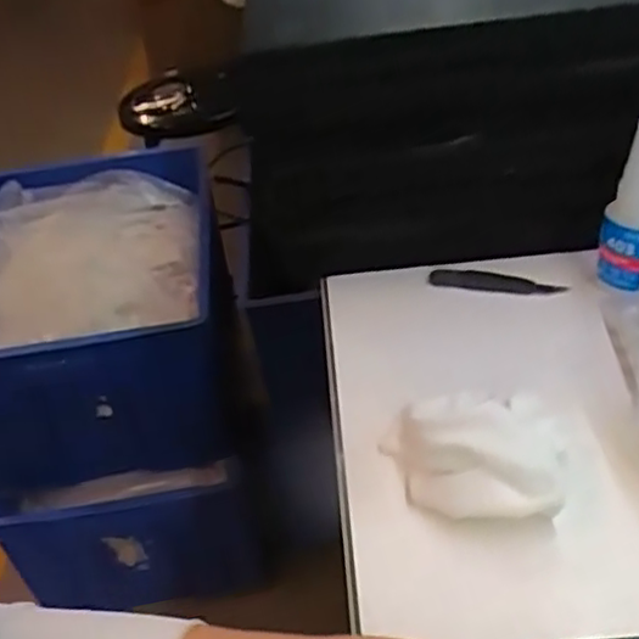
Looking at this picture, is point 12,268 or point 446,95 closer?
point 446,95

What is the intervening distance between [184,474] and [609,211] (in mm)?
819

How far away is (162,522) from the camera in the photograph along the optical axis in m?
1.130

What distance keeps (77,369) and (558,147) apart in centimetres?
71.9

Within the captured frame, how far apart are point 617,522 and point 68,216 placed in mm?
1048

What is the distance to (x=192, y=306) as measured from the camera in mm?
1167

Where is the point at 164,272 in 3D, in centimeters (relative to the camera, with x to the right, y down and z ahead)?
(-23.2, -6.8, 116.0)

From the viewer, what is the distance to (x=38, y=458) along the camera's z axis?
1.103 m

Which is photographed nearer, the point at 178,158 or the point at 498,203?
the point at 498,203

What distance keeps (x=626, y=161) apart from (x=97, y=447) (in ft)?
2.839

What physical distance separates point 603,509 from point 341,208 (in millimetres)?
244

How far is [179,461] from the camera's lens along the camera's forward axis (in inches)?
44.88

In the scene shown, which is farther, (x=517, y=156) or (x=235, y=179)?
(x=235, y=179)

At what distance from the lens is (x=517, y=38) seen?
45.3cm

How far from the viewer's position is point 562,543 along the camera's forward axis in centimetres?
34.8

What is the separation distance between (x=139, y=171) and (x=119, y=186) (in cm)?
4.4

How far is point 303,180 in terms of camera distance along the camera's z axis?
1.599ft

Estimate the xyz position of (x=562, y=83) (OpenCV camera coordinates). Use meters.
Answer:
(0.138, -0.133, 0.459)

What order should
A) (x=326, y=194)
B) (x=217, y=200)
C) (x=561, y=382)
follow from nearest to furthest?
1. (x=561, y=382)
2. (x=326, y=194)
3. (x=217, y=200)

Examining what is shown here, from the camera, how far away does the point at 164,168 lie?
50.93 inches

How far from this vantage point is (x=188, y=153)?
1295 mm

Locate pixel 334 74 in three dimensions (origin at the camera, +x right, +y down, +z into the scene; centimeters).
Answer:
(0.8, -13.5, 44.8)

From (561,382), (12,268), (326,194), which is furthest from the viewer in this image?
(12,268)
